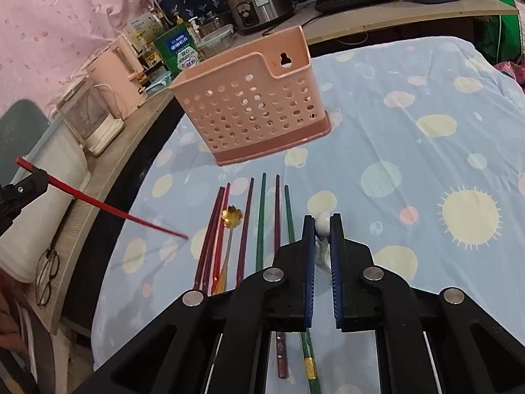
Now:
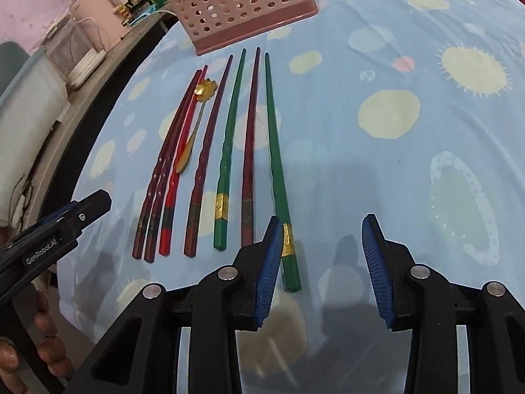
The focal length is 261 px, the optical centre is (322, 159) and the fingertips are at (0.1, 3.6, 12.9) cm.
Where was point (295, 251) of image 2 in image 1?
[317, 375]
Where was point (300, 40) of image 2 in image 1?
[316, 172]
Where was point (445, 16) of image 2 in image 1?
[451, 144]
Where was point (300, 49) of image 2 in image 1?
[316, 185]
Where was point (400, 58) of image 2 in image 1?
[406, 209]
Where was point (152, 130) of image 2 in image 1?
[184, 244]
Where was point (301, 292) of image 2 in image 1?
out of view
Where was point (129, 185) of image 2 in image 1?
[168, 295]
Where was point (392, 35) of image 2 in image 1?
[401, 178]
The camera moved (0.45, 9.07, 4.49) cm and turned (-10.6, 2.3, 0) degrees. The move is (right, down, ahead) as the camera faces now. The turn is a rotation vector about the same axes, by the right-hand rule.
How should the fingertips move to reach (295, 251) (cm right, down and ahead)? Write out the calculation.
Same point in image 1: (317, 375)
Lens distortion: too large to triangulate
Depth by eye ≈ 14.2 cm
Right of the camera ≈ -1.5 cm
Down from the camera ≈ 5.3 cm
Offset = (right, down, depth) - fingertips = (-1.5, 5.3, 14.2) - (0.1, 3.6, 12.9) = (-1.6, 1.7, 1.3) cm
Would closing now pinch that exact spot? no
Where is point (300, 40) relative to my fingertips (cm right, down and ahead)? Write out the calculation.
Same point in image 1: (316, 172)
Lens distortion: too large to triangulate
Depth by eye ≈ 26.9 cm
Right of the camera ≈ -2.5 cm
Down from the camera ≈ -13.3 cm
Offset = (right, down, depth) - fingertips = (-2.5, -13.3, 26.9) - (0.1, 3.6, 12.9) = (-2.6, -16.9, 14.0) cm
Would closing now pinch that exact spot? no
